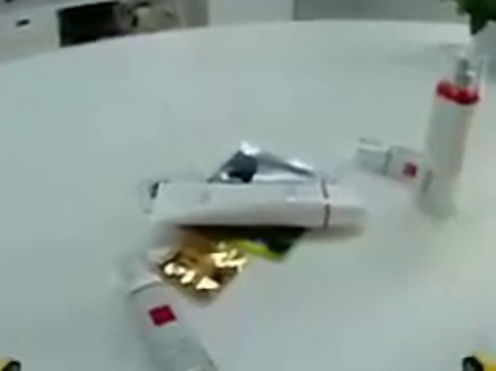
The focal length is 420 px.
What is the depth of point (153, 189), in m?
0.43
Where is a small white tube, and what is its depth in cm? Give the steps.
Location: (314, 205)
Opposite edges: (151, 205), (361, 205)
Span in pixels = 361 - 151 = 210 px
True span ≈ 19.1 cm
Depth = focal length * true span / span in pixels = 420 * 19.1 / 210 = 38.2 cm
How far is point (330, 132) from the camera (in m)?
0.54
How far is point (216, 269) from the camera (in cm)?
32.8
